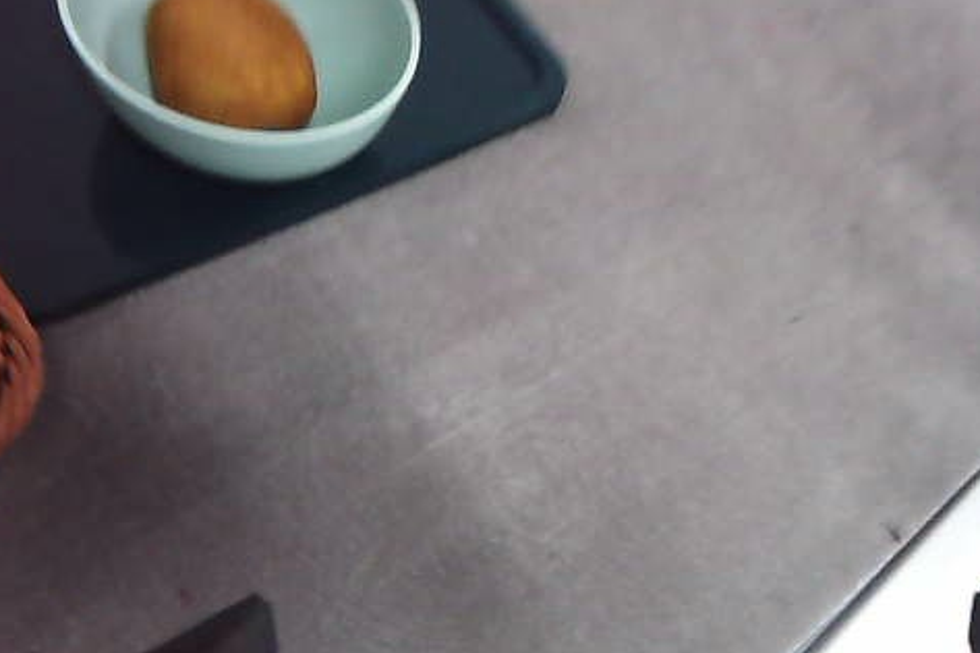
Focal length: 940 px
Q1. How far do I shift left or right to line up with the golden fruit seen at [233, 50]?
A1. 14.2cm left

Q2. From the hand camera, give the golden fruit seen at [233, 50]'s vertical offset from the gripper centerline.
A2. 6.7cm up

Q3. Give the along-axis distance from the fingertip plane to the golden fruit seen at [233, 50].
A3. 25.6cm

